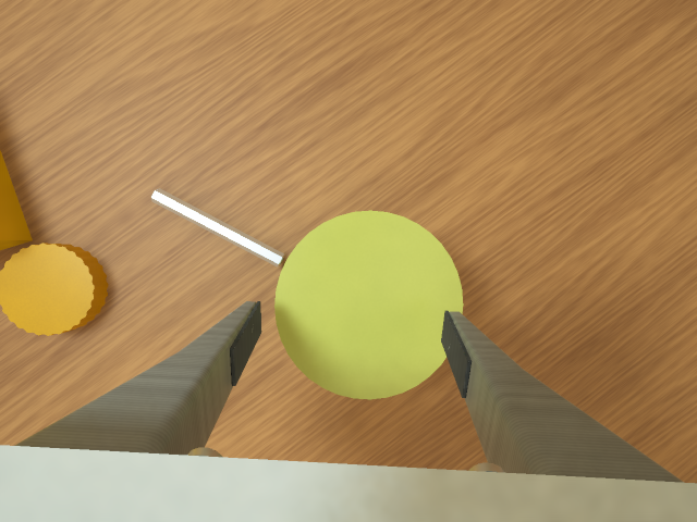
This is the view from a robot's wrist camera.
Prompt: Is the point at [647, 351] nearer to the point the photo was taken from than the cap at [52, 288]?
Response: no

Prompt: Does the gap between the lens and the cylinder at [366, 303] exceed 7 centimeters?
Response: yes

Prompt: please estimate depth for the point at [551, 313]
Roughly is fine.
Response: 21 centimeters or so.

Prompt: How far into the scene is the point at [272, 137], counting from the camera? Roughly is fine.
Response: The depth is 19 centimeters.

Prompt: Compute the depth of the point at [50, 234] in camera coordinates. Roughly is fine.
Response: About 19 centimeters from the camera.

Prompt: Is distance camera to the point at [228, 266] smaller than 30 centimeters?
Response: yes

